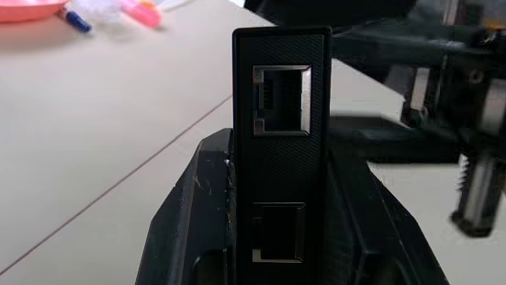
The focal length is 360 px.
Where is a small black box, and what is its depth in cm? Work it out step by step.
Pixel: (281, 49)
Opposite edges: (233, 159), (324, 159)
Size in pixels = 324 - 233 = 91 px
True size: about 2.0 cm
Depth = focal length * true size / size in pixels = 360 * 2.0 / 91 = 7.9 cm
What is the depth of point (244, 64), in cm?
8.0
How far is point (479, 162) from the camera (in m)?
0.121
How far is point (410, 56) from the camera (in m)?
0.113
